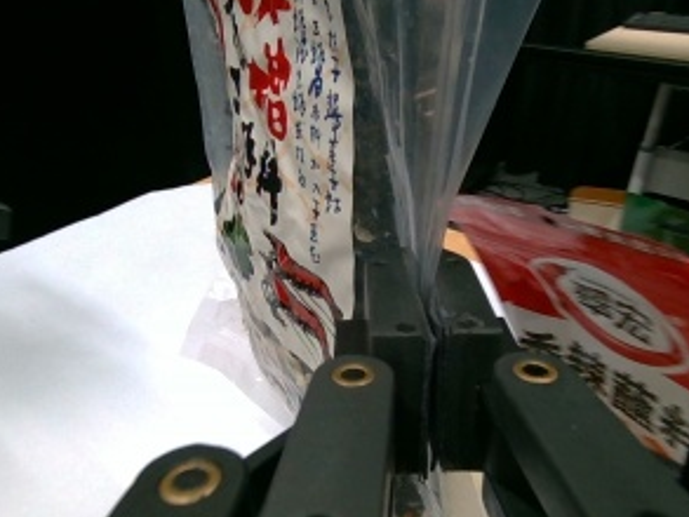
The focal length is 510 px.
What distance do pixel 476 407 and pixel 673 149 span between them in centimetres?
177.5

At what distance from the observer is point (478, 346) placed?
0.254ft

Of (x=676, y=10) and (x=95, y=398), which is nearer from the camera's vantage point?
(x=95, y=398)

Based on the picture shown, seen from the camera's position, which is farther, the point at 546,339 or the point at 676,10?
the point at 676,10

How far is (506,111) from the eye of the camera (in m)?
2.14

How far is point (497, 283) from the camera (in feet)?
0.96

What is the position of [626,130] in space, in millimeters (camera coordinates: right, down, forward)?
(1084, -492, 1895)

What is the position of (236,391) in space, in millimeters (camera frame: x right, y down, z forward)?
(-83, 103, 402)

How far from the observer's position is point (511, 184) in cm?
223.1

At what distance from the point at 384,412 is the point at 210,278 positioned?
0.49 m

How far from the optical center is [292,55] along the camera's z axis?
0.12m

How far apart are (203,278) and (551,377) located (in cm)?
49.6

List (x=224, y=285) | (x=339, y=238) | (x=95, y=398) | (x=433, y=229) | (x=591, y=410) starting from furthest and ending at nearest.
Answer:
(x=224, y=285) > (x=95, y=398) > (x=339, y=238) > (x=433, y=229) > (x=591, y=410)

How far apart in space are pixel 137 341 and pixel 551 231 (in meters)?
0.36

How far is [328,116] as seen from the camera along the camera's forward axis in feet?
0.38

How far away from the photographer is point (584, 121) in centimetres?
197.6

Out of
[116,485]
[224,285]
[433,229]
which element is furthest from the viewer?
[224,285]

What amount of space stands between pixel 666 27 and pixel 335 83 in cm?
147.6

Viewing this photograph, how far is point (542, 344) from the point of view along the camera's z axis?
286mm

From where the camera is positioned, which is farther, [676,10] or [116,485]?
[676,10]

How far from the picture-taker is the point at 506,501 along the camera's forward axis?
7.0 cm

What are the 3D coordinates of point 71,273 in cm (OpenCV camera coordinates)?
(-28.3, 1.6, 54.6)
